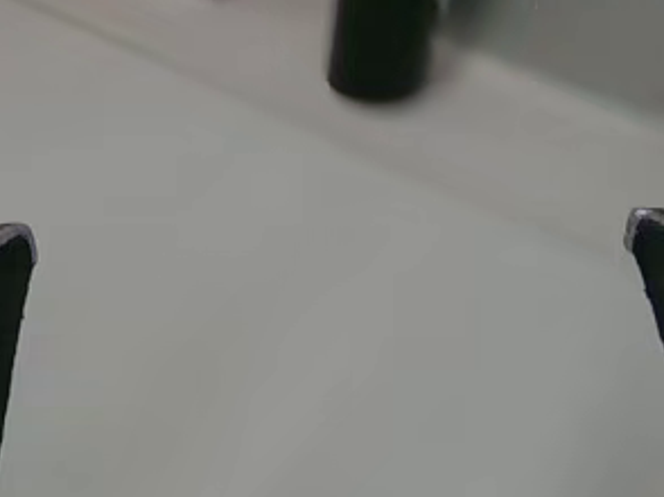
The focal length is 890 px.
Q: does the surface at <353, 53> sit closer to the lens than the surface at <662, 324> does
Write 1 for yes and 0 for no.
A: 0
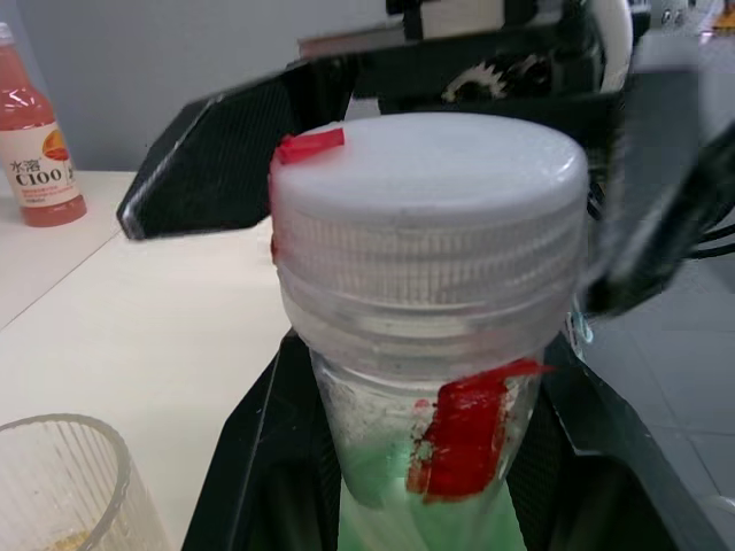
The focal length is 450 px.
Q: does the surface at <329, 480> sit closer to the lens than the surface at <260, 123> does
Write 1 for yes and 0 for no.
A: 1
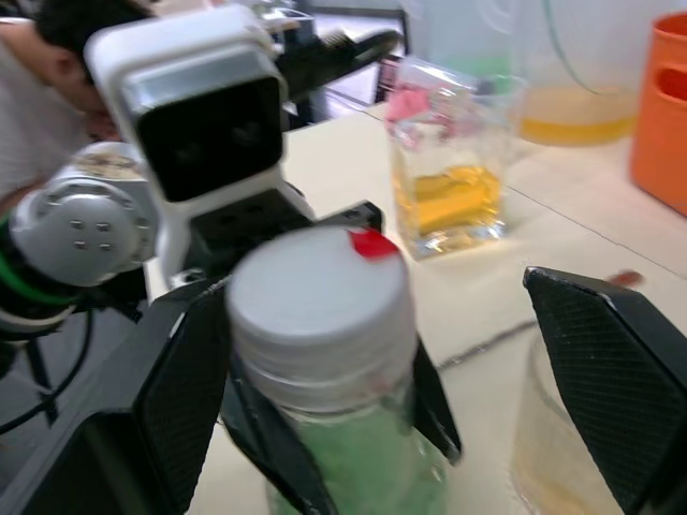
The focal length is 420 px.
Q: does the surface at <646, 420> sit closer to the lens than the surface at <374, 254> does
Write 1 for yes and 0 for no.
A: 1
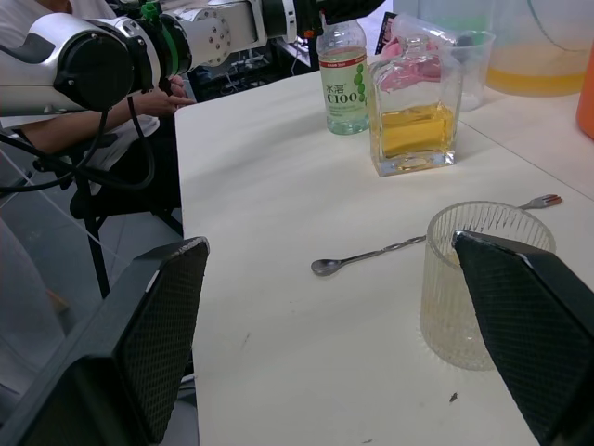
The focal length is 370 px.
Q: does the surface at <191, 265> sit closer to the lens than the surface at <550, 140> does
Write 1 for yes and 0 for no.
A: 1
